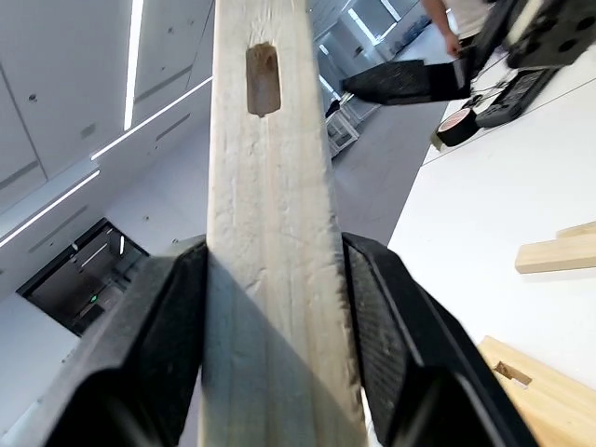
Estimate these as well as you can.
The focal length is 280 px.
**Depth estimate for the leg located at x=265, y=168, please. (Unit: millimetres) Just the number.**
86

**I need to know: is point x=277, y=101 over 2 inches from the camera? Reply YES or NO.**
YES

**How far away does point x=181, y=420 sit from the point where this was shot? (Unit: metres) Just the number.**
0.065

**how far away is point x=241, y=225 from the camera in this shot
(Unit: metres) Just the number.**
0.080

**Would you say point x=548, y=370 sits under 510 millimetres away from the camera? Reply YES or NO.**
YES

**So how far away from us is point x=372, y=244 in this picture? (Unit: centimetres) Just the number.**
7.6

